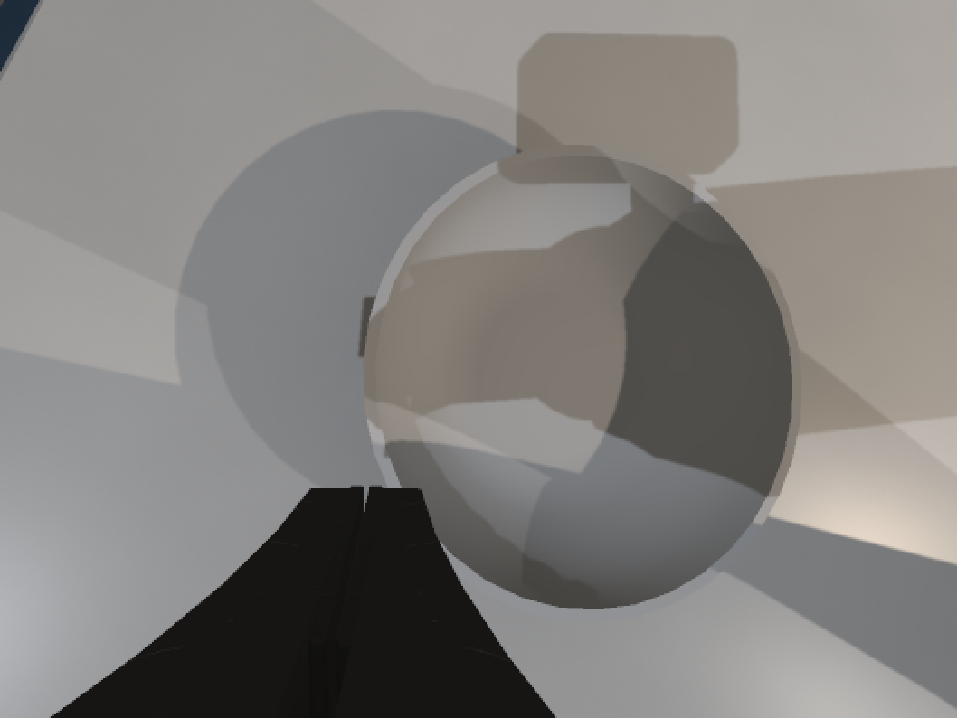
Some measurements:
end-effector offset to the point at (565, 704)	right by 4.5 cm, down by 10.9 cm, forward by 9.4 cm
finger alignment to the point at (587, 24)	right by 5.8 cm, up by 9.0 cm
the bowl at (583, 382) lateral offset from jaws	right by 5.3 cm
